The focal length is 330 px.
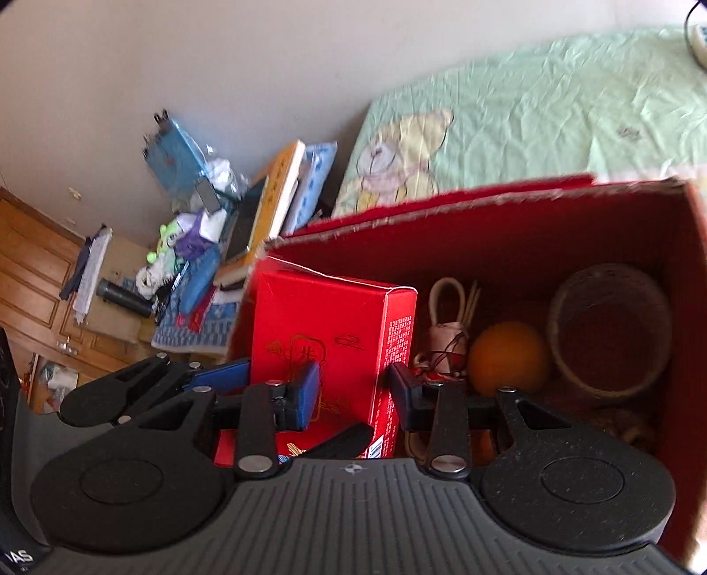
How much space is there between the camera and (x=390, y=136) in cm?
45.3

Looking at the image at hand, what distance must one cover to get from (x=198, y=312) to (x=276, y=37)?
55.9cm

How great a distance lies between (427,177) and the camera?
0.371 meters

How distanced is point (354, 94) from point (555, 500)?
0.649 metres

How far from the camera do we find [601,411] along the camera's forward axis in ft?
0.493

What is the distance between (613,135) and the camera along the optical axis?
23.3cm

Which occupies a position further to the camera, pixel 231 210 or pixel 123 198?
pixel 123 198

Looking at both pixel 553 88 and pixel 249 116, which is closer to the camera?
pixel 553 88

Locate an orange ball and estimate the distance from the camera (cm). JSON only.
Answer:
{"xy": [508, 363], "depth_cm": 18.4}

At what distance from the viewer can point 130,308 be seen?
0.863 metres

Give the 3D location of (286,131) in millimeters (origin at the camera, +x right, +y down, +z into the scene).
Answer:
(-152, -348, 670)

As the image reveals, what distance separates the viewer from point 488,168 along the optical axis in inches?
12.71

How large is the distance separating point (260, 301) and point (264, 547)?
0.133 meters

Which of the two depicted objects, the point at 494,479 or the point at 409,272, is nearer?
the point at 494,479

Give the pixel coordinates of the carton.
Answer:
[681,310]

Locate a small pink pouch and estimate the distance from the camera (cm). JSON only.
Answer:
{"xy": [449, 332], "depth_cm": 20.9}

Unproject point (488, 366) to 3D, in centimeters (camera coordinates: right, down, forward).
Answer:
(8.5, 5.0, 19.3)

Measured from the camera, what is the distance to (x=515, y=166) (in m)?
0.301

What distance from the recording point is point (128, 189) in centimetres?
101.4

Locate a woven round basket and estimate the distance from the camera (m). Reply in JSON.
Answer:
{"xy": [610, 327], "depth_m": 0.186}

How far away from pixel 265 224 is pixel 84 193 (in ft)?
4.419
